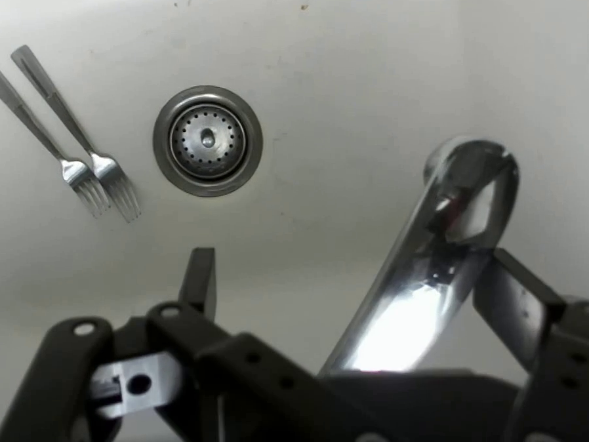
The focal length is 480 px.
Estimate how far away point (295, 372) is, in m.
0.088
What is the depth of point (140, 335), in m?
0.114
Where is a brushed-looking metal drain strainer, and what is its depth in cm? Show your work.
Position in the image: (206, 136)
Endpoints: (207, 86), (207, 196)
Size in pixels = 196 - 86 = 110 px
Actual size ~ 11.4 cm
Distance = focal length * actual size / size in pixels = 480 * 11.4 / 110 = 49.7 cm
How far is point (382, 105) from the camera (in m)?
0.482
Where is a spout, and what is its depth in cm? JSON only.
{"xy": [439, 256], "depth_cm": 14.9}
